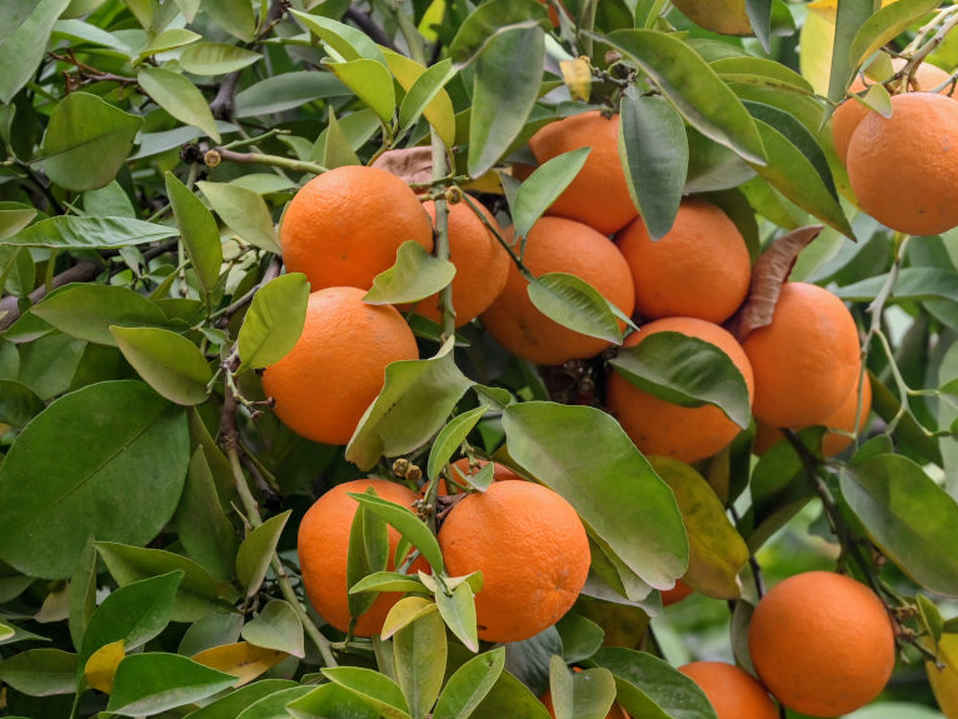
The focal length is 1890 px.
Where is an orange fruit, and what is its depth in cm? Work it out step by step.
Pixel: (518, 557)
Edge pixels: (494, 483), (542, 630)
Apparent size = √((542 - 494)² + (630 - 483)²) = 155 px
Physical size ≈ 6.7 cm
Distance from the camera = focal length × physical size / apparent size = 1890 × 6.7 / 155 = 81.7 cm
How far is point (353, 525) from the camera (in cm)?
81.2
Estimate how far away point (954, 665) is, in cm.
105.7
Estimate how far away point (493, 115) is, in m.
0.870
